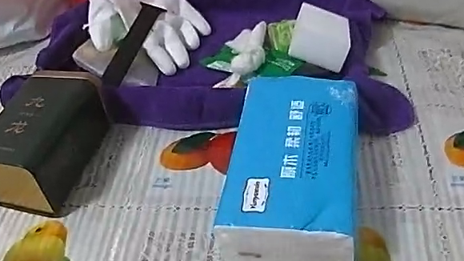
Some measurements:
If the robot must leave behind whichever item appears nearer the bottom of the photo, which of the blue tissue pack or the white sponge does it take?
the white sponge
Would the white sponge mostly fit inside a crop of the image's right half?
yes
If the white sponge were pushed a little toward the right edge of the frame, would it get farther from the centre?
yes
